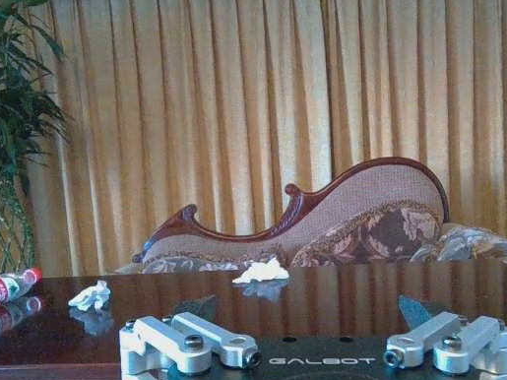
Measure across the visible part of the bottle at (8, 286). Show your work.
Actual size ≈ 5.3 cm
Edge pixels: (3, 274), (13, 299)
Apparent size = √((13 − 3)² + (299 − 274)²) = 27 px
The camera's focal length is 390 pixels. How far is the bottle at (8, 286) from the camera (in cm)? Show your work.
Depth = focal length × actual size ÷ apparent size = 390 × 5.3 ÷ 27 = 76.6 cm
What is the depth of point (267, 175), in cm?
260.2
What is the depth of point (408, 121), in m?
2.557
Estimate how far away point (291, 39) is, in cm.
250.8
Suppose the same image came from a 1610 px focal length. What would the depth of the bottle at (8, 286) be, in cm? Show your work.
Depth = focal length × actual size ÷ apparent size = 1610 × 5.3 ÷ 27 = 316.0 cm
